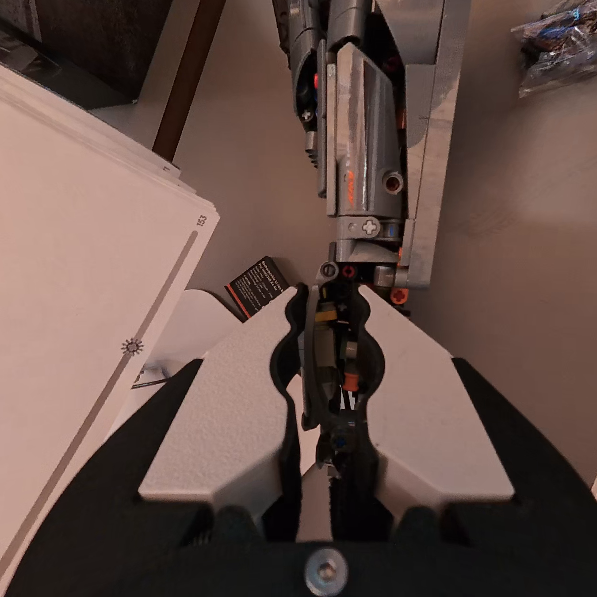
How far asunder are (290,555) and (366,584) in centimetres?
1.1

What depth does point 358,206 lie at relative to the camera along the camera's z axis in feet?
0.41

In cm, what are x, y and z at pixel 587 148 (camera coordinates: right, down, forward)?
(16.9, -8.6, 19.9)

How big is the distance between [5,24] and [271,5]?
155 mm

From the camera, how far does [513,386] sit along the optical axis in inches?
8.43

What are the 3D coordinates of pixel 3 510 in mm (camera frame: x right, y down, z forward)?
(-73, 53, 92)

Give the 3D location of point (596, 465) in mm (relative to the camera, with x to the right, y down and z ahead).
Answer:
(186, 104, 198)

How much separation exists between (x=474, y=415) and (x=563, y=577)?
0.03m

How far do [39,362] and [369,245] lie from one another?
0.362 feet

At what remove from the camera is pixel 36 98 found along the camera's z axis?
0.457ft

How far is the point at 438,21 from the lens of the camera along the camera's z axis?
11.7cm

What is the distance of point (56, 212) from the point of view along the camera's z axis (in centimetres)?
13.0

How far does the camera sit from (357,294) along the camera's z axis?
0.397ft

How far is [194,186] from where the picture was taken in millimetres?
289

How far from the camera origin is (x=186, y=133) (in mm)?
289

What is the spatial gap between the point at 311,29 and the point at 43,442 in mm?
170

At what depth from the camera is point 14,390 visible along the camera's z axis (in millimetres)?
106
